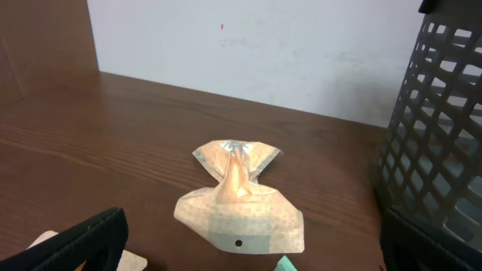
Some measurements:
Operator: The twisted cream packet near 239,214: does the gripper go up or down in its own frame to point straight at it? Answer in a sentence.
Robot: Shift down.
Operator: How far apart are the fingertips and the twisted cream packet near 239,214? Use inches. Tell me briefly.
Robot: My estimate: 6.8 in.
